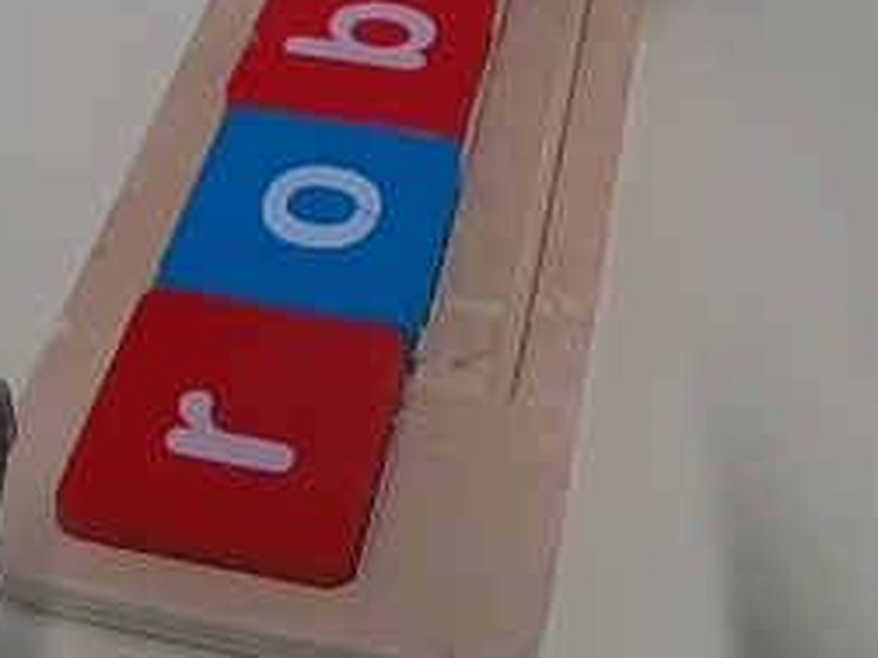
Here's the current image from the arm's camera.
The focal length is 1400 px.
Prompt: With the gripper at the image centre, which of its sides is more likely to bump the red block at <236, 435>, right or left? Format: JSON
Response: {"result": "left"}

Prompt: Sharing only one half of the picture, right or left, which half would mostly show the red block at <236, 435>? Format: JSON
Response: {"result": "left"}

